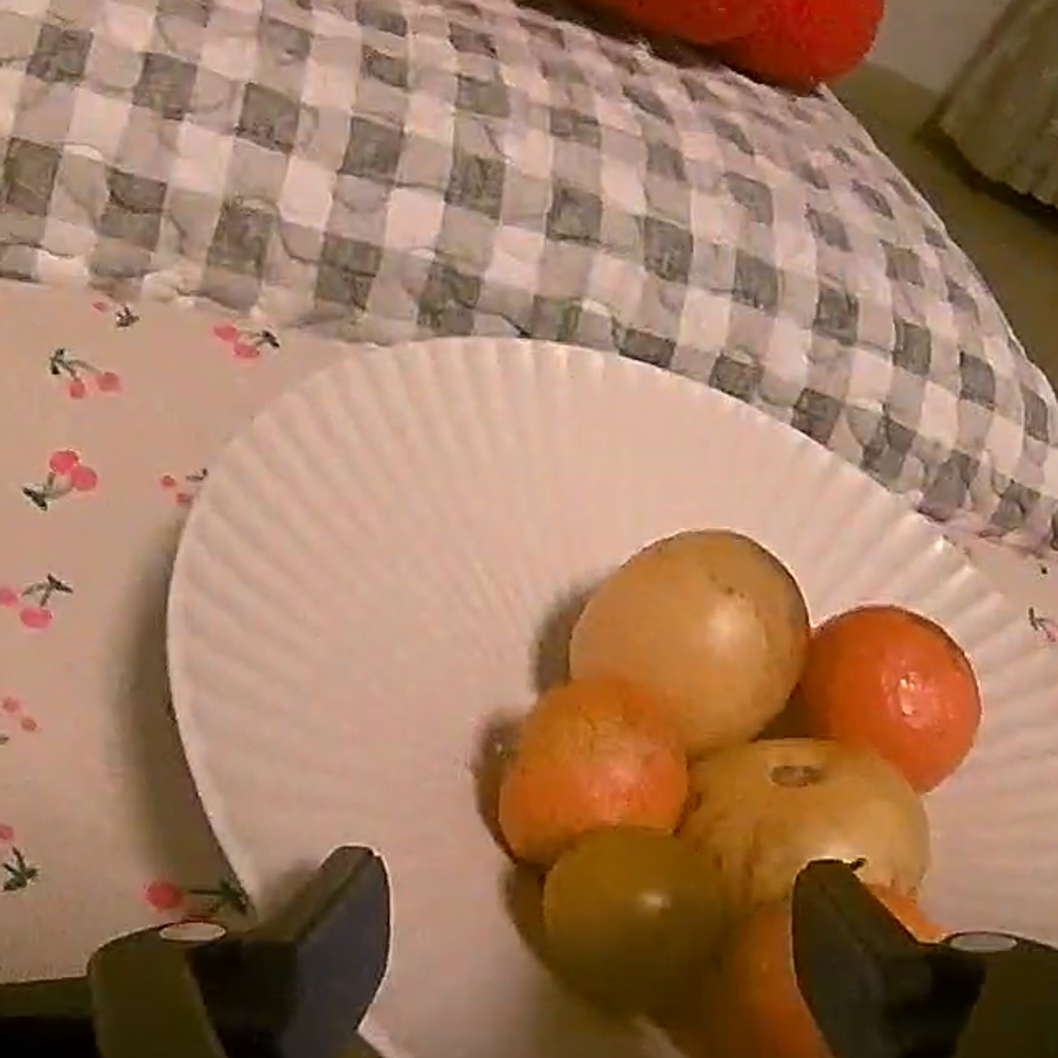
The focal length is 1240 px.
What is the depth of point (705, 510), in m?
0.303
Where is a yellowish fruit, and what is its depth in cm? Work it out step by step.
Location: (703, 623)
Edge pixels: (613, 574), (789, 693)
Size in the image = √((789 − 613)² + (693 − 574)²) = 212 px
True size ≈ 4.3 cm
Distance = focal length × true size ÷ size in the image = 1240 × 4.3 ÷ 212 = 25.2 cm
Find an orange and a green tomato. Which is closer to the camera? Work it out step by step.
Orange: pixel (887, 682), depth ≈ 25.1 cm
Green tomato: pixel (639, 913), depth ≈ 19.5 cm
Comparison: 19.5 < 25.1
Answer: green tomato
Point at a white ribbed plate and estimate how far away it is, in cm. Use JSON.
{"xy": [382, 555], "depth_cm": 24.4}
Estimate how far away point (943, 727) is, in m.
0.251
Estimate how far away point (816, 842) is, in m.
0.215
